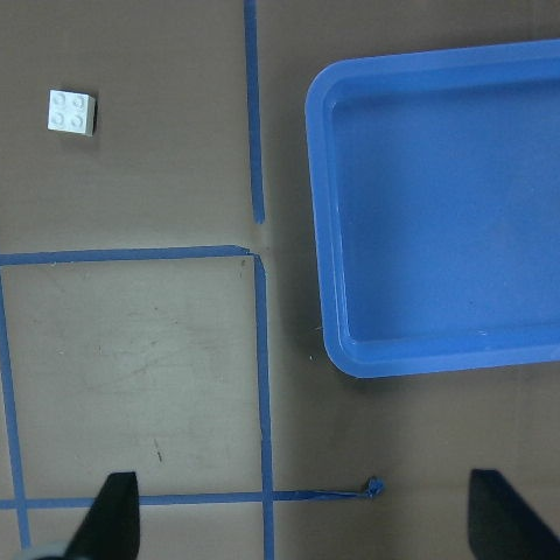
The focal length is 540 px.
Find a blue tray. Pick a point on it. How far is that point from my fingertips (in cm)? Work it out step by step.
Where the fingertips would meet: pixel (306, 475), depth ≈ 16.0 cm
Blue tray: pixel (473, 169), depth ≈ 47.5 cm
Ahead = object depth - fingertip depth = 47.5 - 16.0 = 31.5 cm
Right of the fingertips ≈ 17.0 cm
Down from the fingertips ≈ -15.5 cm
Straight-line distance = √(ahead² + right² + down²) = √(31.5² + 17.0² + (-15.5)²) = 39.0 cm
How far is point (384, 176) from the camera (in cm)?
47.7
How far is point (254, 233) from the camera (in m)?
0.488
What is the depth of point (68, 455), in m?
0.525
